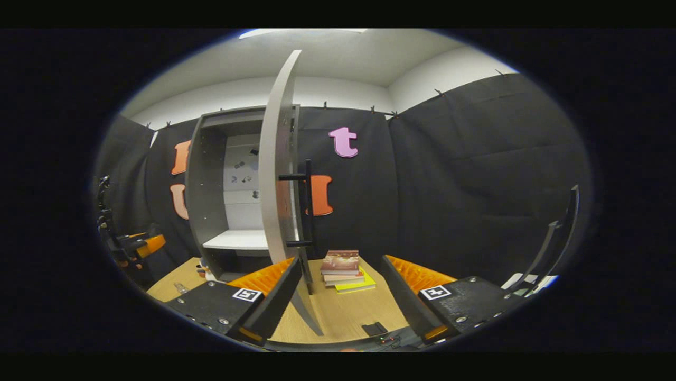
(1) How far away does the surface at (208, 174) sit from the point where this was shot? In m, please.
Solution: 0.489m
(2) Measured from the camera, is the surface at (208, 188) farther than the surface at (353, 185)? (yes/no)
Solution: no
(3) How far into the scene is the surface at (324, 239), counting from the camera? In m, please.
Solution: 1.069m
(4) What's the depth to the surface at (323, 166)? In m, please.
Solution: 1.095m
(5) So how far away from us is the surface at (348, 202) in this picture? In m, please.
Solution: 1.114m
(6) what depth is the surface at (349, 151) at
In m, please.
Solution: 1.162m
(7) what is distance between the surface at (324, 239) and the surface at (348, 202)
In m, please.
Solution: 0.325m
